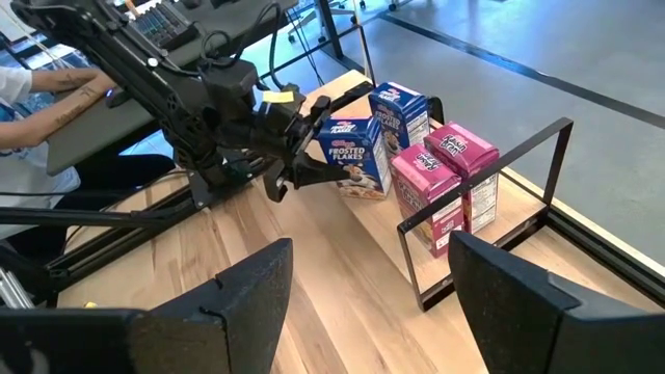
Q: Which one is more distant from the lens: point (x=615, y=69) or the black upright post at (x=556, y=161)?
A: point (x=615, y=69)
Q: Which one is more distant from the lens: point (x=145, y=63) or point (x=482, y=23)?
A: point (x=482, y=23)
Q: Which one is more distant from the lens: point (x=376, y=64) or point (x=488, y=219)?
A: point (x=376, y=64)
